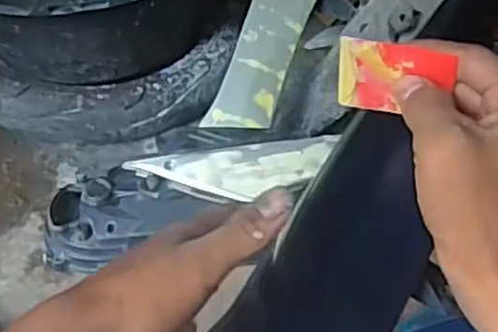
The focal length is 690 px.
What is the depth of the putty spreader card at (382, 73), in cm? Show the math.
Opposite edges: (338, 70), (455, 83)
True size ≈ 6.2 cm
Apparent size = √((455 − 338)² + (83 − 70)²) = 118 px
Distance = focal length × true size ÷ apparent size = 690 × 6.2 ÷ 118 = 36.3 cm
